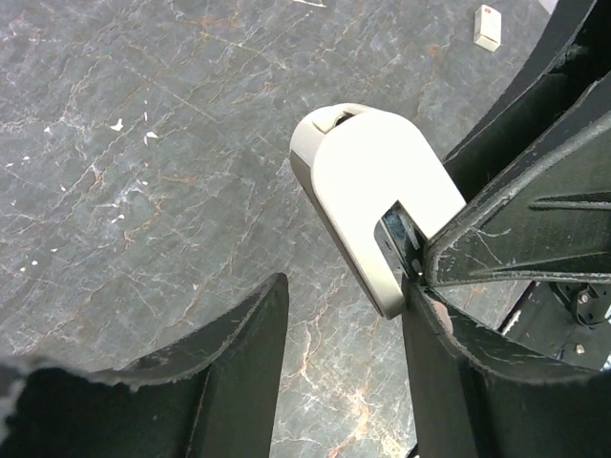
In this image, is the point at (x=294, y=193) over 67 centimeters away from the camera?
no
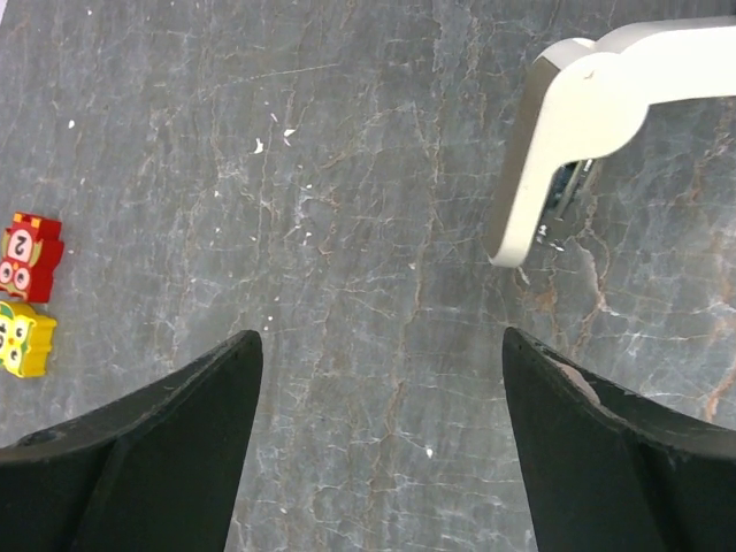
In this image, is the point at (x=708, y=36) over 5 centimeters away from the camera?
yes
